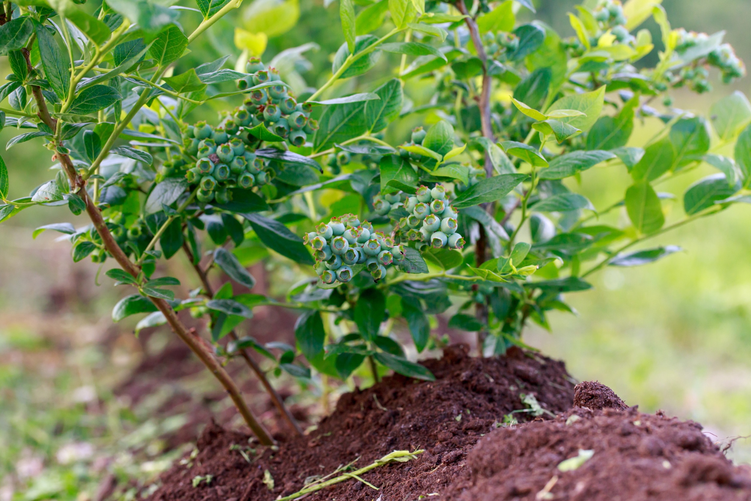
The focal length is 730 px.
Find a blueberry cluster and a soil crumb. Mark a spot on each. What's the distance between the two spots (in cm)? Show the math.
Blueberry cluster: at (350, 248), depth ≈ 41.7 cm
Soil crumb: at (596, 396), depth ≈ 43.8 cm
Offset across the image ≈ 17.3 cm
Depth offset = 43.8 - 41.7 = 2.1 cm
Distance = sqrt(offset across the image^2 + depth offset^2) = sqrt(17.3^2 + 2.1^2) = 17.4 cm
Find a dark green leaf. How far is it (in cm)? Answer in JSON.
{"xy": [131, 306], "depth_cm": 52.3}
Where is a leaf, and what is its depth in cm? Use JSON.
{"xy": [488, 190], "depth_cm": 46.7}
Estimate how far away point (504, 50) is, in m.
0.550
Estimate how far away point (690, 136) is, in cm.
58.2
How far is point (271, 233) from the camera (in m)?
0.522
